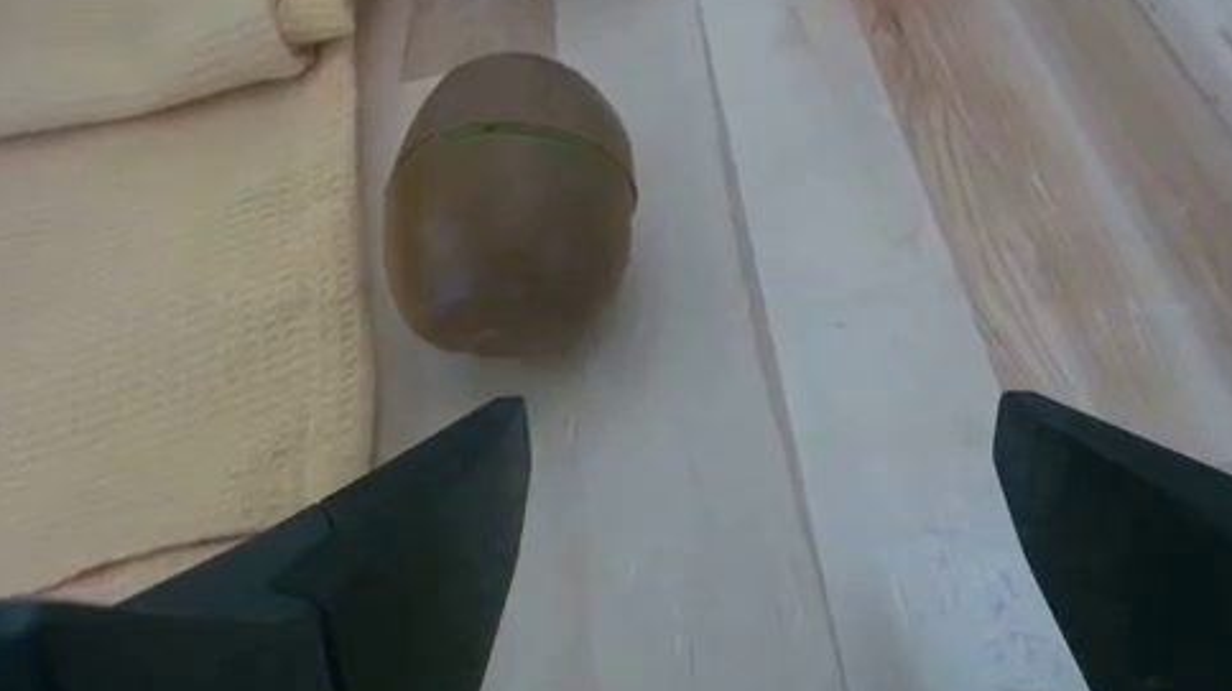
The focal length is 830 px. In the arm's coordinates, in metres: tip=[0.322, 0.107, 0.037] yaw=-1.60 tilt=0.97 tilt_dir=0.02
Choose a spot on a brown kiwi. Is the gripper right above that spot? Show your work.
Brown kiwi: at (508, 202)
Going straight down, the gripper lands at: (765, 552)
Error right in the picture: about -0.046 m
Error up in the picture: about 0.053 m
Picture right, in the arm's axes = (cos(yaw), sin(yaw)) = (cos(-1.60), sin(-1.60)) = (-0.029, -1.000)
Picture up, in the arm's axes = (-sin(yaw), cos(yaw)) = (1.000, -0.029)
Move = error right * picture right + error up * picture up = -0.046 * (-0.029, -1.000) + 0.053 * (1.000, -0.029) = (0.054, 0.044) m
Target = tip + move = (0.322, 0.107) + (0.054, 0.044) = (0.376, 0.151) m
Distance to move = sqrt(0.054^2 + 0.044^2) = 0.070 m
Lined up (within 0.02 m)? 0.070 >= 0.02, so no
